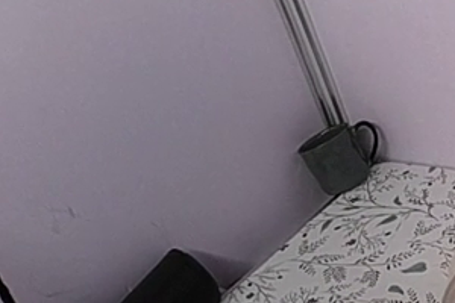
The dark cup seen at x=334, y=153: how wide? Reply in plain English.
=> Just about 12.5 cm.
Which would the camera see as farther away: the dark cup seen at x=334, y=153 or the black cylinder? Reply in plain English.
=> That's the dark cup.
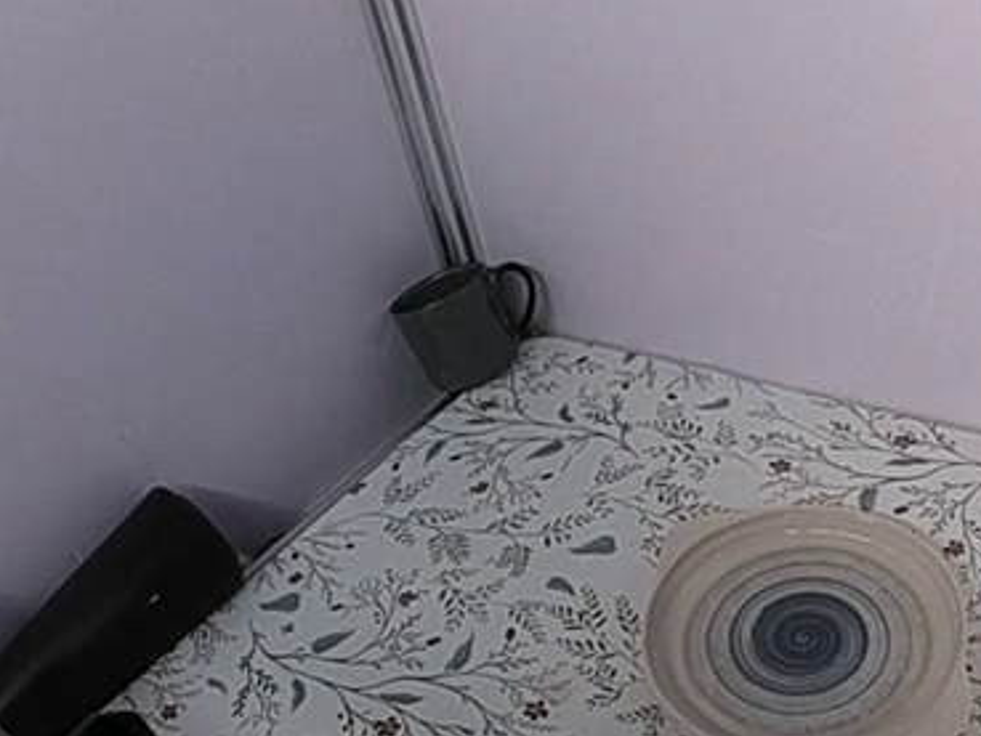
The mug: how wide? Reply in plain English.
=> Just about 12.7 cm.
